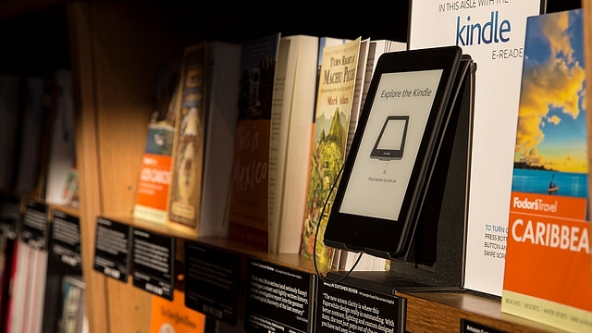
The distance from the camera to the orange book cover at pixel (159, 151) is 140cm.
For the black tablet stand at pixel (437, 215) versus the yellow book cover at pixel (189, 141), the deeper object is the yellow book cover.
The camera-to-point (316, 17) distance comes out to 137cm.
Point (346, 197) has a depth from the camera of 93cm.
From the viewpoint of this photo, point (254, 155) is 117cm away.
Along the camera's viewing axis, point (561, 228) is 81cm out.
